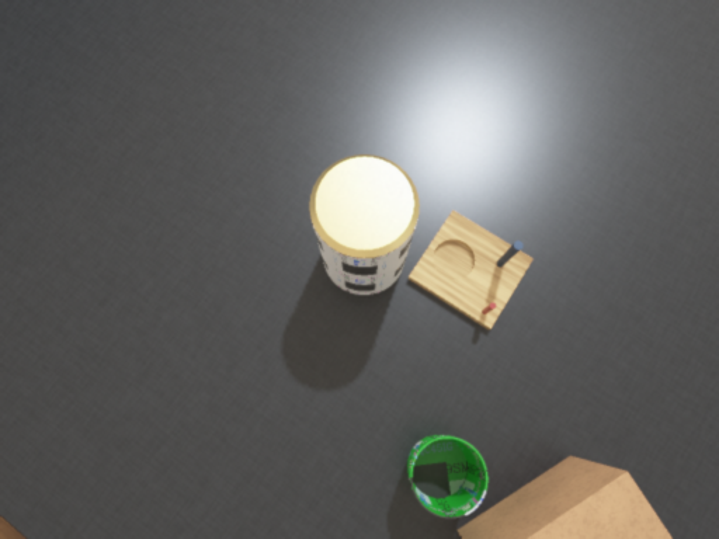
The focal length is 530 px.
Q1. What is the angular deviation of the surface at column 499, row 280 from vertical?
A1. 90°

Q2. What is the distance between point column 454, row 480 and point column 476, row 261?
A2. 166 millimetres

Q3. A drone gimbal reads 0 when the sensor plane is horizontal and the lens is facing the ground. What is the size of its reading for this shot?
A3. 14°

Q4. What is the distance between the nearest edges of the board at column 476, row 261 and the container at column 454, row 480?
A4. 88 millimetres

